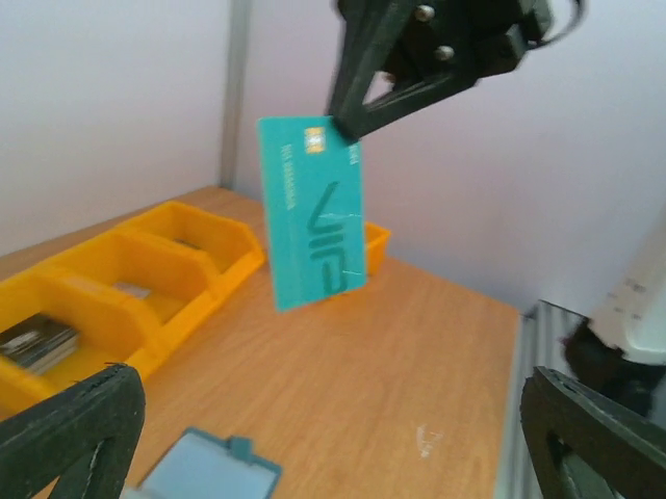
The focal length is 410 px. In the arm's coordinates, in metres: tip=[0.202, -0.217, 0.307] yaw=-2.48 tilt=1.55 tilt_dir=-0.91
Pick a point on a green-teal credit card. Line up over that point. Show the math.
Green-teal credit card: at (310, 165)
Going straight down, the gripper lands: below the picture
Offset right in the picture ≈ -0.015 m
Offset up in the picture ≈ 0.106 m
Picture right, in the arm's axes = (cos(yaw), sin(yaw)) = (cos(-2.48), sin(-2.48)) = (-0.789, -0.614)
Picture up, in the arm's axes = (-sin(yaw), cos(yaw)) = (0.614, -0.789)
Move = offset right × picture right + offset up × picture up = -0.015 × (-0.789, -0.614) + 0.106 × (0.614, -0.789) = (0.077, -0.074) m
Goal = tip + move = (0.202, -0.217) + (0.077, -0.074) = (0.279, -0.291) m
Length of the move = √(0.077² + (-0.074)²) = 0.107 m
Lined up to begin with (within 0.02 m)? 0.107 ≥ 0.02, so no
